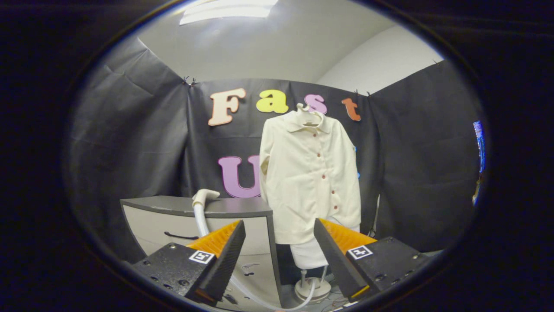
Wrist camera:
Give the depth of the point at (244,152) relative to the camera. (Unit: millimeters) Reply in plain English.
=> The point at (244,152) sits about 891 mm away.
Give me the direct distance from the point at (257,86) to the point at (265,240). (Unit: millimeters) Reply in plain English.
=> The distance is about 1148 mm.
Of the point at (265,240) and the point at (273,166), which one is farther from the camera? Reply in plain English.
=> The point at (273,166), it's more distant.
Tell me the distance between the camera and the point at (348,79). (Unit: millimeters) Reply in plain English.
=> It's roughly 1573 mm from the lens.
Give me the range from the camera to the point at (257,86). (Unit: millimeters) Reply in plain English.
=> The depth is 975 mm.
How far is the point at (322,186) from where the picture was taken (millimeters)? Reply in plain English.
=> About 515 mm.
